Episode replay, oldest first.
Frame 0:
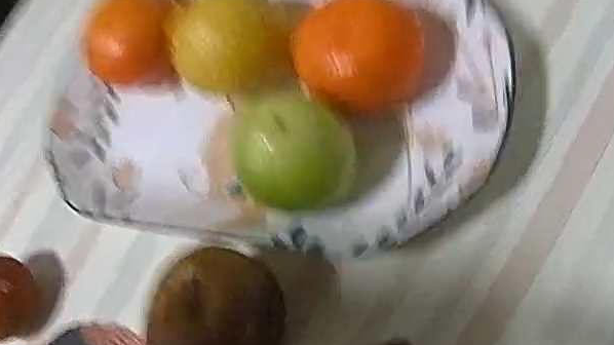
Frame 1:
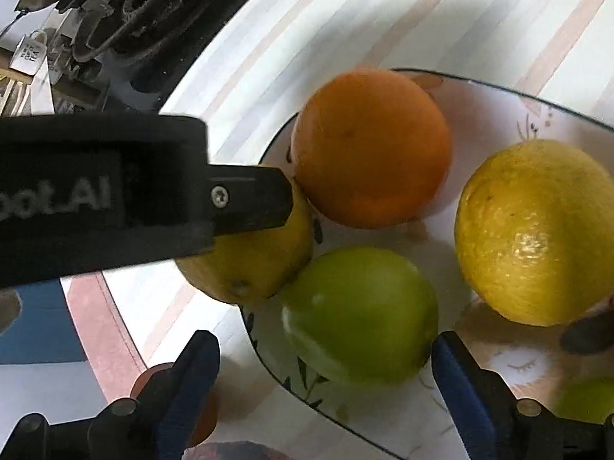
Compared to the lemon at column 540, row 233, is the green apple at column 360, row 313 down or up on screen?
Down

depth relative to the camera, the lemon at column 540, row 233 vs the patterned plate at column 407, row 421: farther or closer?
Closer

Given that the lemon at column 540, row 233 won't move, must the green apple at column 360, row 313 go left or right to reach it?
Right

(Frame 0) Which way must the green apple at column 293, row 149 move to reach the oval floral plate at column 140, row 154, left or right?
Left

